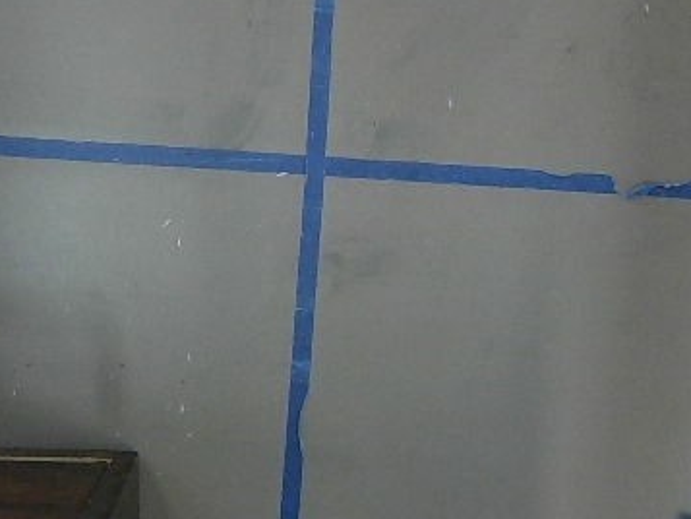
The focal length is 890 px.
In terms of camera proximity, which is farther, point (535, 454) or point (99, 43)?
point (535, 454)

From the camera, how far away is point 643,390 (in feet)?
1.588

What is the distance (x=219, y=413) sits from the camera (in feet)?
1.559

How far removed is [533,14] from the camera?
44.5 cm

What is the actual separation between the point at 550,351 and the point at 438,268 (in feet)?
0.246

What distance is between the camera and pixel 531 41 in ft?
1.469

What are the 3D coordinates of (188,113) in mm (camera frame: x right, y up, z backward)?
(-79, 74, -446)

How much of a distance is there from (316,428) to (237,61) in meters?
0.196

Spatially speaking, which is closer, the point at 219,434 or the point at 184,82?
the point at 184,82

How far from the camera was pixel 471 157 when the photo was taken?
457 millimetres

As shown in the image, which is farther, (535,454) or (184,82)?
(535,454)

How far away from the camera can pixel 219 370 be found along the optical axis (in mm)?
471

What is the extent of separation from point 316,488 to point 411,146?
0.189 m

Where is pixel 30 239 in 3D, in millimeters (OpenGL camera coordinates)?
(-161, 10, -454)

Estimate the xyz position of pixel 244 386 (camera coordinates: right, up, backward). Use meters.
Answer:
(-0.053, -0.066, -0.473)

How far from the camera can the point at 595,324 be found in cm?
47.6

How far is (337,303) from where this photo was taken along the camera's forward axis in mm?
467

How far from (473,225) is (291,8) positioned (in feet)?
0.473

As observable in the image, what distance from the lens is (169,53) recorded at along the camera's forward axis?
440 millimetres

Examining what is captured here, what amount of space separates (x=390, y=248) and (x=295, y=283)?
0.052 metres

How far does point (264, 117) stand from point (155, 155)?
0.058 m
